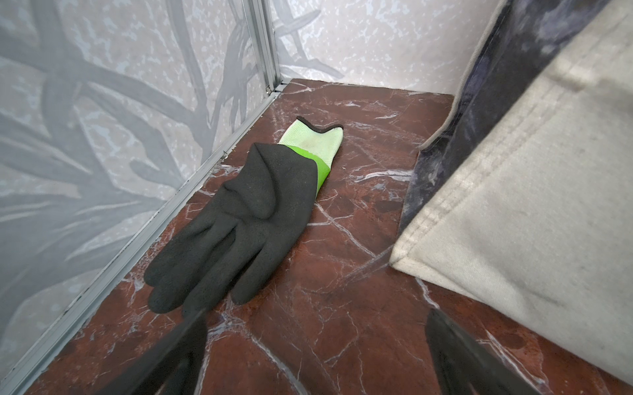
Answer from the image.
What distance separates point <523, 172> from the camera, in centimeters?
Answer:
9.4 centimeters
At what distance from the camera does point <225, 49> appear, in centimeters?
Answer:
35.1 centimeters
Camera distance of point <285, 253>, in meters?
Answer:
0.188 meters
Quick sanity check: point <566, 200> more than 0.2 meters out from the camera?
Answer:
No
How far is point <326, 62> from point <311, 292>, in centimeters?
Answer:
38.8 centimeters
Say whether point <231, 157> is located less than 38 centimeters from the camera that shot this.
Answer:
Yes
